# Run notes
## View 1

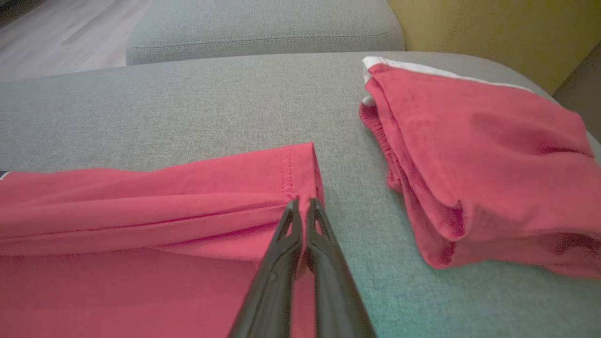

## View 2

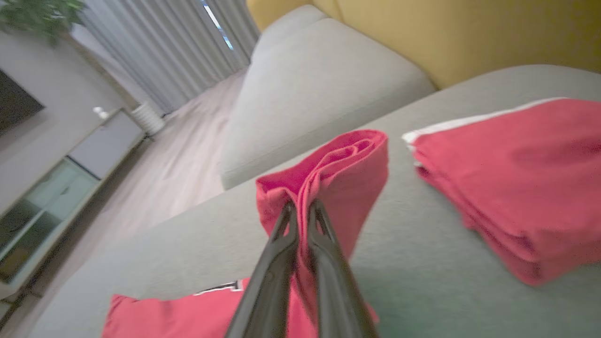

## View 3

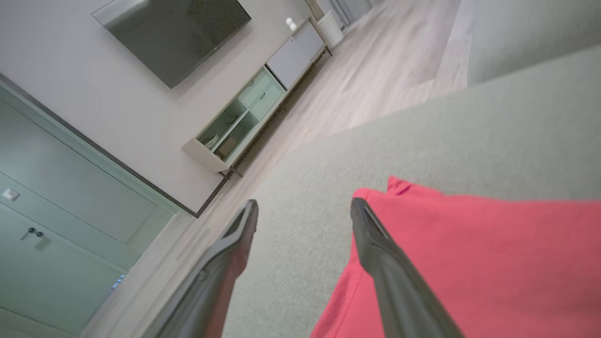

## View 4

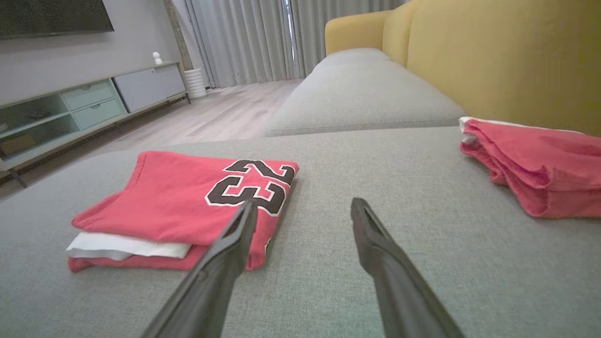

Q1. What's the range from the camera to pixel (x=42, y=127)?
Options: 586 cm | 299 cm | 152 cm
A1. 152 cm

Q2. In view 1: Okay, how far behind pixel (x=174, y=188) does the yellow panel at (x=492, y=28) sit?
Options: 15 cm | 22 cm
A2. 22 cm

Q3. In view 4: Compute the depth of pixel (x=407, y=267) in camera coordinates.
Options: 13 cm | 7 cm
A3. 7 cm

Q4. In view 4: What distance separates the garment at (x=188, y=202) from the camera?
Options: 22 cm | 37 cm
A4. 22 cm

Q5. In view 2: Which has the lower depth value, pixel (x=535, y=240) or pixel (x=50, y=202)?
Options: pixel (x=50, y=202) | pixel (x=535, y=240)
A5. pixel (x=535, y=240)

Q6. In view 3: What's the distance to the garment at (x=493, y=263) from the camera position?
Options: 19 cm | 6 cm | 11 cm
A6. 11 cm

